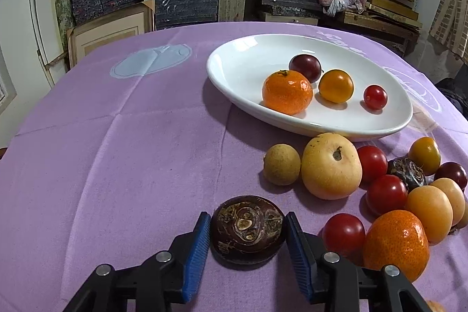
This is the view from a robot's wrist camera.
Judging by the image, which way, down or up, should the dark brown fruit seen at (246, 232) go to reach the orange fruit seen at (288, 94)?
up

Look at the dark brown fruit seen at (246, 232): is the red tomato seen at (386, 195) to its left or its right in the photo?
right

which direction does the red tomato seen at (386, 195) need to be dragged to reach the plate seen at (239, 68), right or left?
left

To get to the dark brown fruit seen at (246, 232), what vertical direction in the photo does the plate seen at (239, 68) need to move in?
down

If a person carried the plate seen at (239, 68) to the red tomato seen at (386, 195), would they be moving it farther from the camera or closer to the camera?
closer

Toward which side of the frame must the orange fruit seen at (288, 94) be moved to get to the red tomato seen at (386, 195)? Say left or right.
right

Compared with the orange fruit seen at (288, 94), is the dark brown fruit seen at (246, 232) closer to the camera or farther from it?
closer

